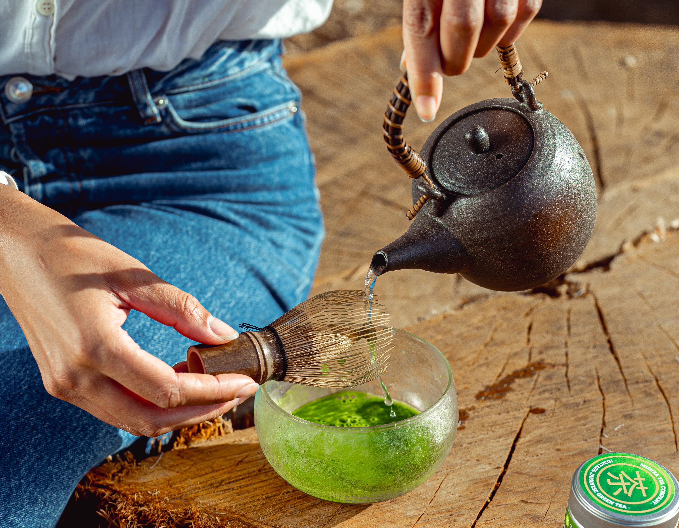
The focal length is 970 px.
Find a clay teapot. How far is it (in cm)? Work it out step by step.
Position in the image: (492, 191)
Edge pixels: (484, 286), (508, 46)
Span in pixels = √((508 - 484)² + (286 - 46)²) = 241 px
Physical span ≈ 13.2 cm
Depth = focal length · physical span / span in pixels = 970 · 13.2 / 241 = 53.1 cm
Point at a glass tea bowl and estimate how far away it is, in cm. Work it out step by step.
Position in the image: (370, 445)
Edge pixels: (268, 460), (457, 402)
Span in pixels = √((457 - 268)² + (460 - 402)²) = 198 px
Physical span ≈ 11.2 cm
Depth = focal length · physical span / span in pixels = 970 · 11.2 / 198 = 54.9 cm
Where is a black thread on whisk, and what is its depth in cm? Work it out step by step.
Position in the image: (282, 349)
Edge pixels: (272, 326), (284, 379)
Span in pixels = √((284 - 272)² + (379 - 326)²) = 54 px
Physical span ≈ 3.0 cm
Depth = focal length · physical span / span in pixels = 970 · 3.0 / 54 = 53.9 cm
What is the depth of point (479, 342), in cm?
71.0
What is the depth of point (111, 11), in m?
0.65
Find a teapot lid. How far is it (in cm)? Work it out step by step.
Position in the image: (481, 149)
Edge pixels: (434, 175), (530, 123)
Span in pixels = √((530 - 434)² + (175 - 123)²) = 109 px
Physical span ≈ 5.9 cm
Depth = focal length · physical span / span in pixels = 970 · 5.9 / 109 = 52.5 cm
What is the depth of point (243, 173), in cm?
71.0
